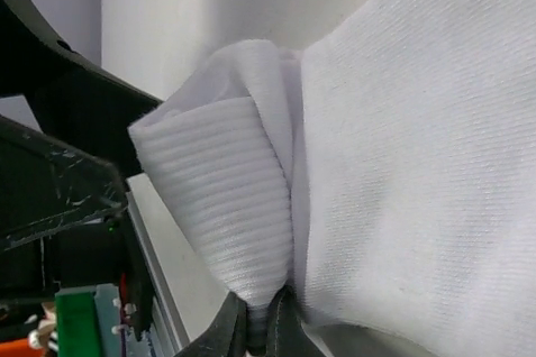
From the hand's current position, the white sock seen at [450, 181] is to the right.
The white sock seen at [450, 181] appears at a camera distance of 9 centimeters.
